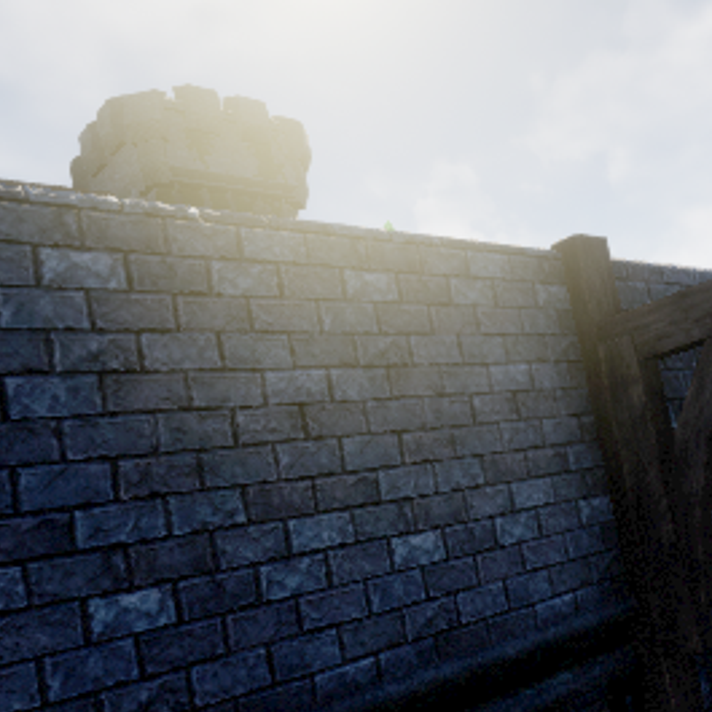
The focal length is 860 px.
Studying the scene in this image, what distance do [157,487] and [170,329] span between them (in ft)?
2.44

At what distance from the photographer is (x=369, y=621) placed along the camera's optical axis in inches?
173

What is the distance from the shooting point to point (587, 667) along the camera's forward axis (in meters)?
5.24

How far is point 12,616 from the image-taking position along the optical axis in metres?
3.59

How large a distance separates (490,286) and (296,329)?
1.49 metres

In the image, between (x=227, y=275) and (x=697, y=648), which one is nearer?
(x=227, y=275)

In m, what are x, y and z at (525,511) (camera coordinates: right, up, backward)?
(1.06, -0.97, -5.17)

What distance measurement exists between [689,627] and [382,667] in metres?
2.10

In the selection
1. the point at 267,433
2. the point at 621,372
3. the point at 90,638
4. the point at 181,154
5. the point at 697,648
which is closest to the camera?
the point at 90,638

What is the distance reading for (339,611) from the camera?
4318mm

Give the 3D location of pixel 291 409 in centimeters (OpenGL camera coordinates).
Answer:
(-28, -28, -449)

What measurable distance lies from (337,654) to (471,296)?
2318mm

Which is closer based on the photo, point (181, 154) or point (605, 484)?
point (605, 484)

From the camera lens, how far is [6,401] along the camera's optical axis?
12.5 feet

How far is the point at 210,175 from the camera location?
3812 centimetres

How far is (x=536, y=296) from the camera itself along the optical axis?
5739mm

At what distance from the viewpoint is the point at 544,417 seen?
5.48 metres

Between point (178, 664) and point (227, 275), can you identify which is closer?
point (178, 664)

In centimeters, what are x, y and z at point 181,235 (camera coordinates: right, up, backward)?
(-78, 56, -443)

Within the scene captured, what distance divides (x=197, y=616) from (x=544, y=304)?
3.06 m

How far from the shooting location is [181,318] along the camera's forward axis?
14.1 feet

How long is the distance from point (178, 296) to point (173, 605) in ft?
4.66

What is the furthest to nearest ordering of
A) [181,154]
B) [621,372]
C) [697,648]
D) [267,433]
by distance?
1. [181,154]
2. [621,372]
3. [697,648]
4. [267,433]
